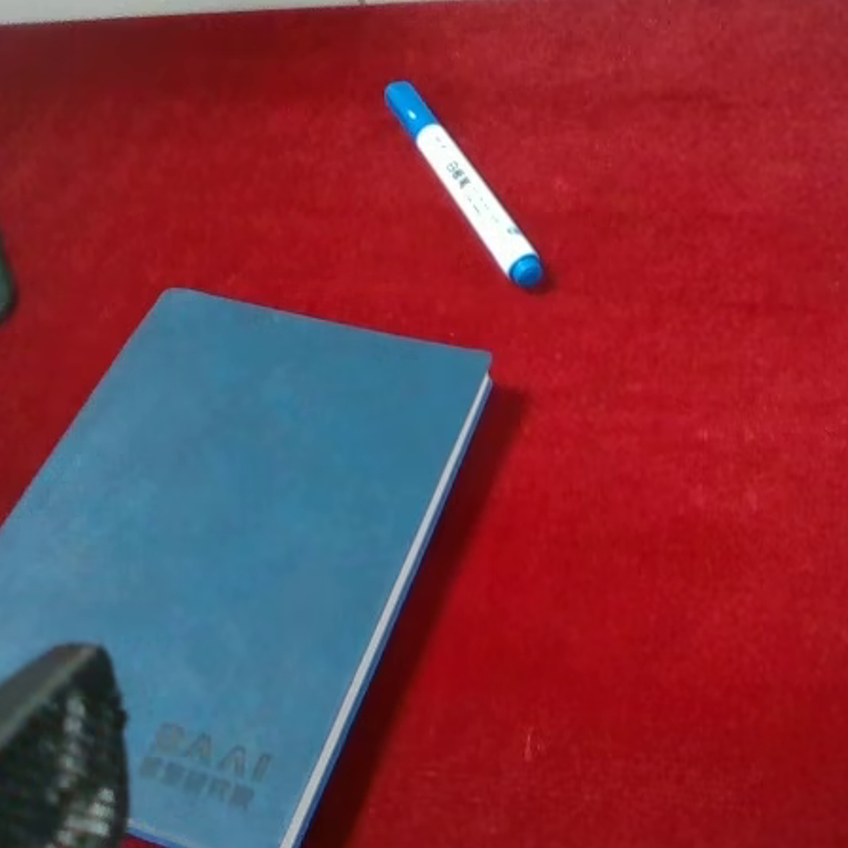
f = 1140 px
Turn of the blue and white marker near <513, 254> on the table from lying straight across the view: 65°
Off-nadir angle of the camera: 36°
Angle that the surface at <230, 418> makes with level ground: 2°
